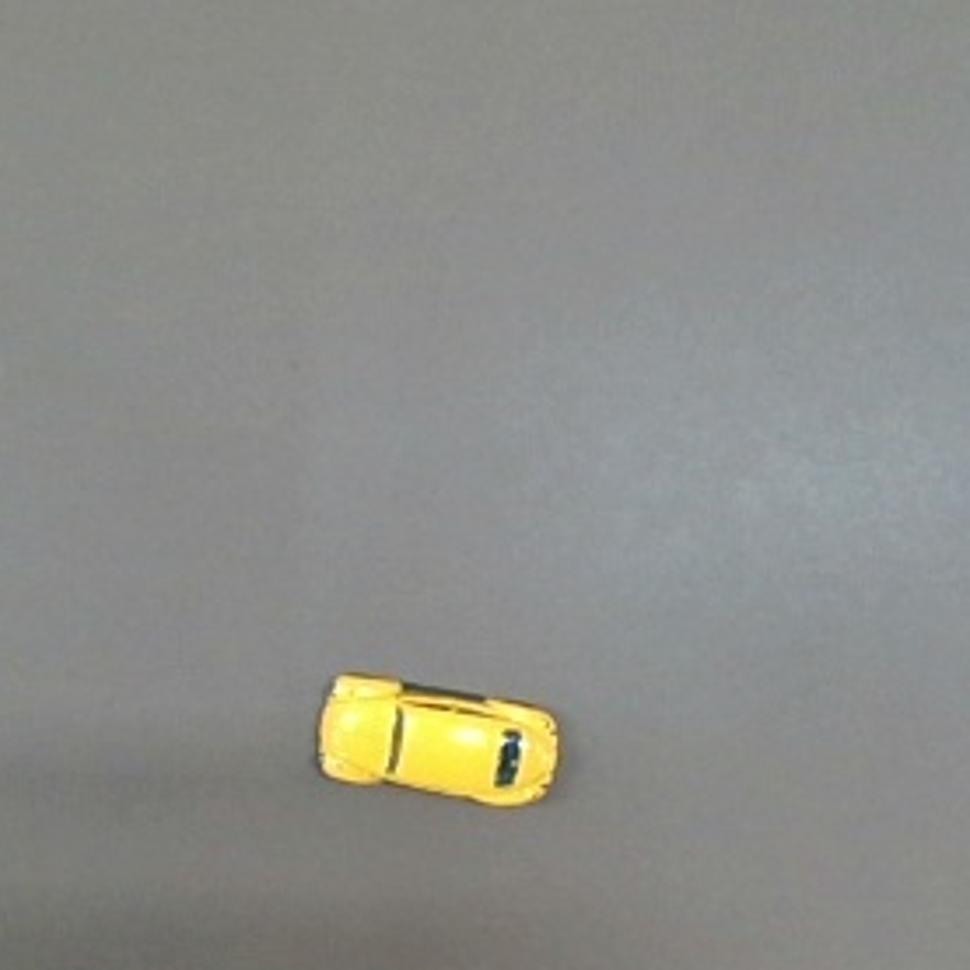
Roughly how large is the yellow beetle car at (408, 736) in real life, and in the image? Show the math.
Real span ≈ 10.5 cm
Opposite edges: (319, 722), (558, 760)
Span in the image = √((558 - 319)² + (760 - 722)²) = 242 px
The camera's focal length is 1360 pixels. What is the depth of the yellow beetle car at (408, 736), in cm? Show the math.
Depth = focal length · real span / span in the image = 1360 · 10.5 / 242 = 59.0 cm
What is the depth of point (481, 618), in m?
0.616
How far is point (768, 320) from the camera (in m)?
0.606
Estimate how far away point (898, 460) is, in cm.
61.1
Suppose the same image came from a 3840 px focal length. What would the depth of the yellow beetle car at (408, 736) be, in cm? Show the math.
Depth = focal length · real span / span in the image = 3840 · 10.5 / 242 = 166.6 cm
